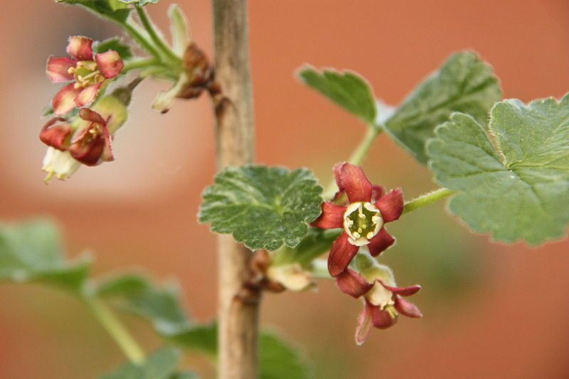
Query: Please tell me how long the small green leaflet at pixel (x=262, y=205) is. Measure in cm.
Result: approximately 2.0 cm
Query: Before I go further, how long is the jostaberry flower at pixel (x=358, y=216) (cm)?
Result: approximately 1.7 cm
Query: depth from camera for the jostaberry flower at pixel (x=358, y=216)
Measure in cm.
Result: approximately 15.6 cm
